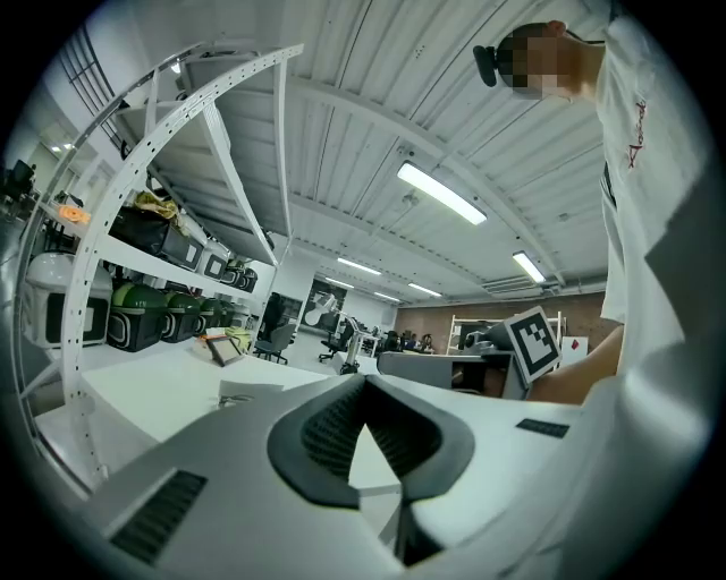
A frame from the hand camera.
the case at pixel column 252, row 392 camera depth	0.3 m
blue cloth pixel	not found
